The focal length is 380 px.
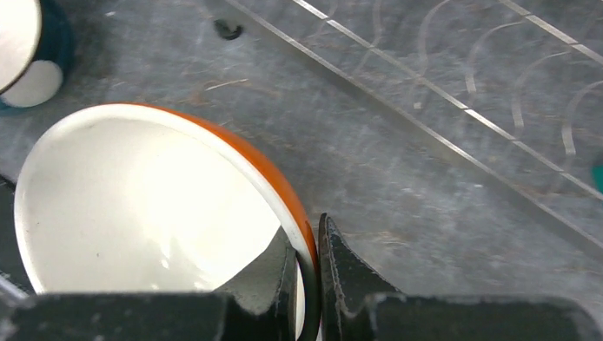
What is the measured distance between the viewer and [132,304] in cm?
3.4

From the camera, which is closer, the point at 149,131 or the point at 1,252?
the point at 149,131

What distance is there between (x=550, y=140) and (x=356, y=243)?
174 mm

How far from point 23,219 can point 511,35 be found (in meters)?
0.344

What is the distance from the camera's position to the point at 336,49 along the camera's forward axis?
12.22 inches

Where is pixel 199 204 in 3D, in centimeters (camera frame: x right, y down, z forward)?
(-4.3, 1.5, 16.1)

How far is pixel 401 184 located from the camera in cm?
29.3

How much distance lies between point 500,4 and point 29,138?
405mm

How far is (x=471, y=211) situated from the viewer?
11.31 inches

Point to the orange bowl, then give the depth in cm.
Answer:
(147, 200), 16.0 cm

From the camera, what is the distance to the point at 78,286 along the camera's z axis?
0.501 ft

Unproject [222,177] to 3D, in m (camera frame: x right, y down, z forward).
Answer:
(-0.032, 0.003, 0.153)

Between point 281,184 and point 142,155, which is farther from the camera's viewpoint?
point 142,155

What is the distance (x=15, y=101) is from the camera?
26.8cm

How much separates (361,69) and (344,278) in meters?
0.250

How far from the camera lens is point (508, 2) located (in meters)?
0.307

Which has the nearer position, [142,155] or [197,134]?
[197,134]

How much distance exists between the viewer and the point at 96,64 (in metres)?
0.321
